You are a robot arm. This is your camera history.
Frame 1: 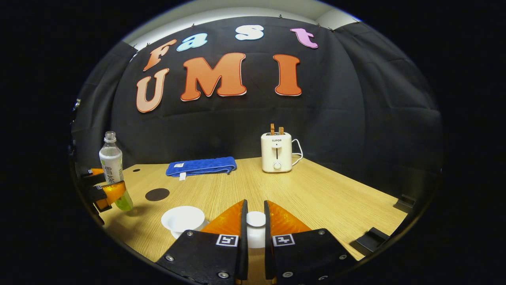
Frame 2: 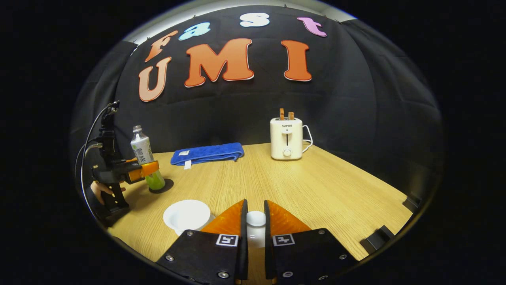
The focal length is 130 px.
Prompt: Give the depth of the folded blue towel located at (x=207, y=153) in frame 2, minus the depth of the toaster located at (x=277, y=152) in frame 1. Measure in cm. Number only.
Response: 8.2

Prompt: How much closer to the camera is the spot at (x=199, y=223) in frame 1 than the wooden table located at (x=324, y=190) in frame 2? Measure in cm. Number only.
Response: 11.8

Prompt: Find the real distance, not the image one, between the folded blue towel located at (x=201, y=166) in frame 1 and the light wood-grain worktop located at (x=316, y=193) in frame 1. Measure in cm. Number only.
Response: 53.0

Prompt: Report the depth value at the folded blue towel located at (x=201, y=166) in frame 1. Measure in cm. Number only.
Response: 59.9

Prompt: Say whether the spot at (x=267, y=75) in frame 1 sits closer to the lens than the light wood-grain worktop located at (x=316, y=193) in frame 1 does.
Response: no

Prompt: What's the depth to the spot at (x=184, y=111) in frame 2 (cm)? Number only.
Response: 65.7

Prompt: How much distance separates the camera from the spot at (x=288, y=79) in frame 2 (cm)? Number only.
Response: 61.7

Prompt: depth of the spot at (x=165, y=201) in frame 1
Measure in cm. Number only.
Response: 29.3

